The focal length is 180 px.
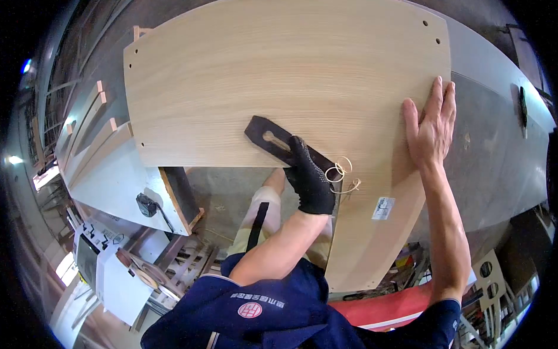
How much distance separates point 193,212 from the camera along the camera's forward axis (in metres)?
0.54

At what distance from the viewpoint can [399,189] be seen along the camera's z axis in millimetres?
319

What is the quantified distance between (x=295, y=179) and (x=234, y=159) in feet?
0.40

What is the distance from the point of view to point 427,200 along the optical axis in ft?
0.82

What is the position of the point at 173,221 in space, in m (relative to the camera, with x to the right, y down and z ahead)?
(-0.330, 0.144, 0.486)

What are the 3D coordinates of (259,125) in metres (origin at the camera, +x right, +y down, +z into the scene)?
(-0.033, -0.082, 0.297)

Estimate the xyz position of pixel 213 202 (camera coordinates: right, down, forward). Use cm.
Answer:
(-55.4, 23.8, 146.9)

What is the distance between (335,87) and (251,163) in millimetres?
199

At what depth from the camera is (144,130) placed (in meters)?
0.34

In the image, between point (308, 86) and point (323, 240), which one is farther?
point (323, 240)

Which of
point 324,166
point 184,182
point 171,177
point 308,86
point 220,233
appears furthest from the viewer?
point 220,233

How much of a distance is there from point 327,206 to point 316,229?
0.05m

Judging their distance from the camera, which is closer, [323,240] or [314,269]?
[314,269]

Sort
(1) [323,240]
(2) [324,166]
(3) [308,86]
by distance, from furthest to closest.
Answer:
1. (1) [323,240]
2. (2) [324,166]
3. (3) [308,86]

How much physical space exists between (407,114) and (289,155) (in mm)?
217

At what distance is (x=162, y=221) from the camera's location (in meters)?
0.50

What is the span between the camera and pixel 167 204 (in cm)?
45.9

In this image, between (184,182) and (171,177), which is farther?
(184,182)

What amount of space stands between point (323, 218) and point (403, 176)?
186mm

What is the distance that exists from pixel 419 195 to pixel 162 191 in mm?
658

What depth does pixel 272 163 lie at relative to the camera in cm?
33.0

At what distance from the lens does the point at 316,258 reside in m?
0.53

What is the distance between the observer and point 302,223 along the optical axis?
0.30 m
